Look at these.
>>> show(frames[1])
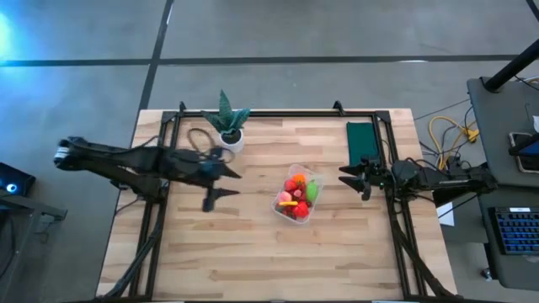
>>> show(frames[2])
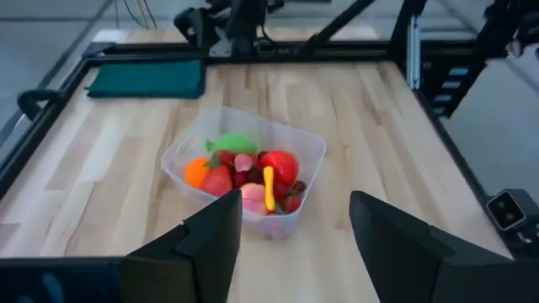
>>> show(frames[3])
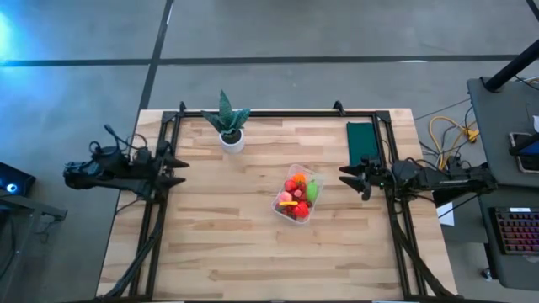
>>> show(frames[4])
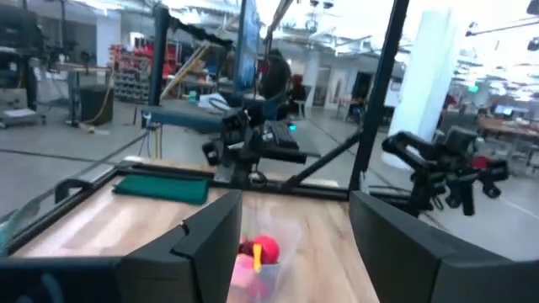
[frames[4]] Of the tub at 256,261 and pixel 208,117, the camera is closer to the tub at 256,261.
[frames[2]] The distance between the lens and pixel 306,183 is 43.3cm.
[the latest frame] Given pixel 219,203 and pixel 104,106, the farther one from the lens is pixel 104,106.
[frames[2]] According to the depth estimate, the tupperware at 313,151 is 47.8cm from the camera.
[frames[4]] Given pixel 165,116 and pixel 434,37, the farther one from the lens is pixel 434,37.
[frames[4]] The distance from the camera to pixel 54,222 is 55.8cm.
